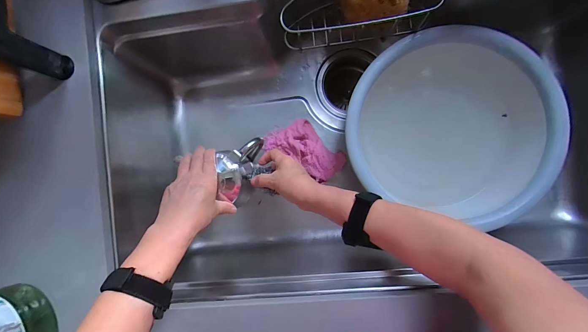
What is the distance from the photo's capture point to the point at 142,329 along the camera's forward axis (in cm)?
27.0

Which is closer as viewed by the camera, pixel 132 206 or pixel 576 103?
pixel 132 206

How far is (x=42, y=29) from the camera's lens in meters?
0.388

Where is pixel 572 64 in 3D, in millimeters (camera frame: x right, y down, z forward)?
(553, -201, 578)

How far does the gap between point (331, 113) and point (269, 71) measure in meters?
0.161

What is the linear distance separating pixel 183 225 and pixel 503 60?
0.577 metres

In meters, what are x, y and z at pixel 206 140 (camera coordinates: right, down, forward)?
(-0.179, -0.052, 0.587)

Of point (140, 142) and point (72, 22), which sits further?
point (140, 142)

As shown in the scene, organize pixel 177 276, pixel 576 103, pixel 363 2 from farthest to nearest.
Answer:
pixel 576 103 > pixel 177 276 > pixel 363 2

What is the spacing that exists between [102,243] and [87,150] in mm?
126

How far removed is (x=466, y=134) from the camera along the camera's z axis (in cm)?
58.7

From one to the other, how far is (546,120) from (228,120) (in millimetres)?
546

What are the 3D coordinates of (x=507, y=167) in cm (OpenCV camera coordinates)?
(37.5, 0.2, 50.8)

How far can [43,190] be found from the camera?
395mm

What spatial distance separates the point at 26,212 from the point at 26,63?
0.203 meters

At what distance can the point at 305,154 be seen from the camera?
1.774 ft

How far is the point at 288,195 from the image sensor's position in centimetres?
41.7

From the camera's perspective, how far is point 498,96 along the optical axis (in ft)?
1.722

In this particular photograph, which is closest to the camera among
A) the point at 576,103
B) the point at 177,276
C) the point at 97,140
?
the point at 97,140

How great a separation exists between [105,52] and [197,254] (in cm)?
37.7

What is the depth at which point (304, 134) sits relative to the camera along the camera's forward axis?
0.559 meters

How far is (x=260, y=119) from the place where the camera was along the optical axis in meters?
0.588

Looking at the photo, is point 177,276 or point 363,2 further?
point 177,276
